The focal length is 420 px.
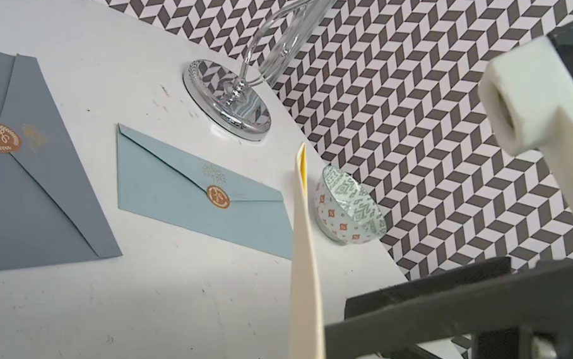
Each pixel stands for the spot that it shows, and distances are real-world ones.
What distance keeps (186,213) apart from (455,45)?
1.743 ft

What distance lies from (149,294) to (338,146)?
552mm

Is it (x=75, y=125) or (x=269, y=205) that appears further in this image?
(x=269, y=205)

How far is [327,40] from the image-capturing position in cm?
84.5

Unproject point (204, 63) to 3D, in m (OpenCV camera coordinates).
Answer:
(-0.123, -0.164, 0.647)

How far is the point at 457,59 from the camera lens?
70.4 centimetres

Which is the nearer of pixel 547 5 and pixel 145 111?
pixel 145 111

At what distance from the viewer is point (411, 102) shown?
0.743 m

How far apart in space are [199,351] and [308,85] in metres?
0.628

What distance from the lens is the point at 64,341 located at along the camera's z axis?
262 millimetres

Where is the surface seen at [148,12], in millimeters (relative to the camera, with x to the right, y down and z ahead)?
(-213, -243, 663)

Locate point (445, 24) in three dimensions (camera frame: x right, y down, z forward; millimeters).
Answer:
(269, -243, 717)

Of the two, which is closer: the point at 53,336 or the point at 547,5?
the point at 53,336

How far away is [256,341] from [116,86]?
1.015 feet

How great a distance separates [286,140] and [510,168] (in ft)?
1.150

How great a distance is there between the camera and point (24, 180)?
32.0 centimetres

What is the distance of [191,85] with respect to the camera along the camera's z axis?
0.594 metres

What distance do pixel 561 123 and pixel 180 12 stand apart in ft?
2.162

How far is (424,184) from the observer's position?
0.723 metres

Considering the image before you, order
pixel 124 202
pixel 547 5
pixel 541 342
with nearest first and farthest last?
pixel 541 342 < pixel 124 202 < pixel 547 5

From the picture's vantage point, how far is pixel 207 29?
29.66 inches

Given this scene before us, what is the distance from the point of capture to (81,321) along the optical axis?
0.910ft

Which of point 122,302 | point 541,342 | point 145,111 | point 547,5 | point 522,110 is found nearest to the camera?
point 541,342
